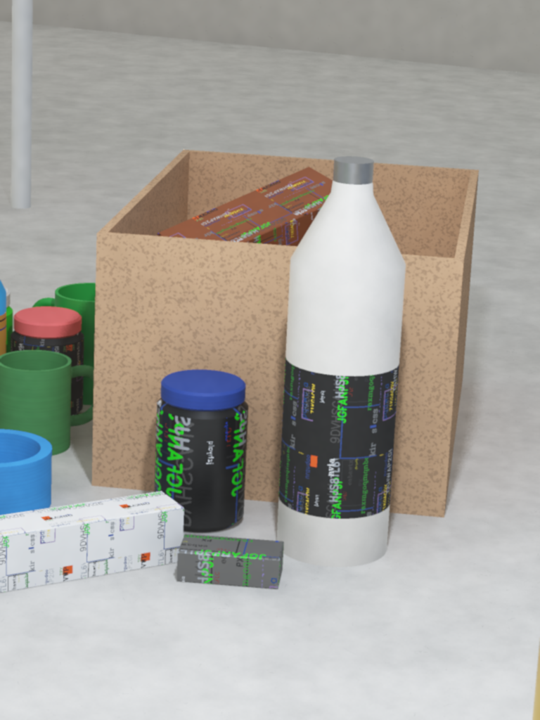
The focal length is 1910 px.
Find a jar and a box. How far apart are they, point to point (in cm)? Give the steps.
Jar: pixel (202, 446), depth ≈ 150.4 cm
Box: pixel (230, 561), depth ≈ 142.6 cm
Offset across the image ≈ 8.5 cm
Depth offset = 150.4 - 142.6 = 7.8 cm
Distance = sqrt(offset across the image^2 + depth offset^2) = sqrt(8.5^2 + 7.8^2) = 11.5 cm
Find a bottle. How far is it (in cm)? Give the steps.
Location: (341, 378)
Opposite edges: (328, 566), (355, 156)
Apparent size = sqrt((355 - 328)^2 + (566 - 156)^2) = 411 px
Actual size ≈ 31.6 cm
Distance from the camera = focal length * actual size / apparent size = 1910 * 31.6 / 411 = 146.9 cm
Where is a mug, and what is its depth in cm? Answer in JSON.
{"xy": [41, 395], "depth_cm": 166.9}
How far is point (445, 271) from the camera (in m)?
1.529
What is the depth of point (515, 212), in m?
2.785
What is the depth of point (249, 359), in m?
1.572
